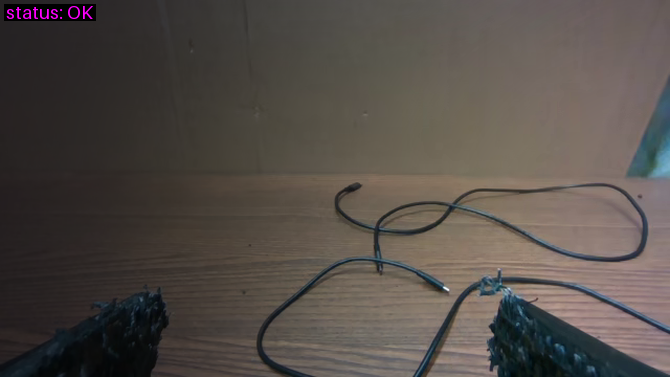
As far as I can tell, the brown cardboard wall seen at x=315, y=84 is 0.576 m from the camera.
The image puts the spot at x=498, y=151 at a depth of 0.603 m.
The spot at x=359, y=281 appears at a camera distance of 0.373 m.
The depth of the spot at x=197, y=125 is 0.619 m.
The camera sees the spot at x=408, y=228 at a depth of 0.464 m.
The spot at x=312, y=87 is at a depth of 0.579 m.
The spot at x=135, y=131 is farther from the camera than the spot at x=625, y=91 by 0.088 m.
